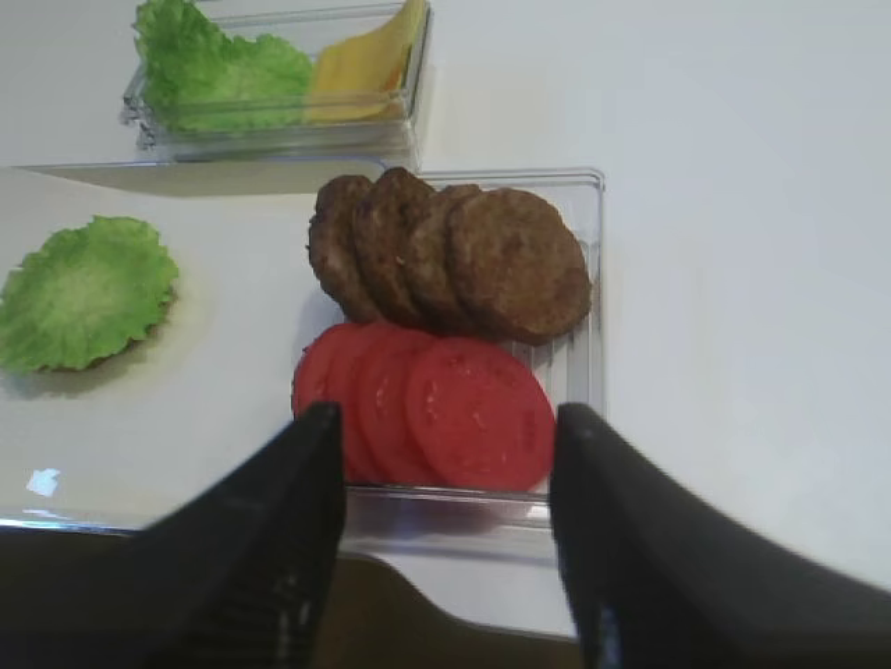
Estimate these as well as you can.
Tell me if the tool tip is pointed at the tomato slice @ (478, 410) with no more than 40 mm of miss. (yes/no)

no

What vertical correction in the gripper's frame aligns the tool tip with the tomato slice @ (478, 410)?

down: 100 mm

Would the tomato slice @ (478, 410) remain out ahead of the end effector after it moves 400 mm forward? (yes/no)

no

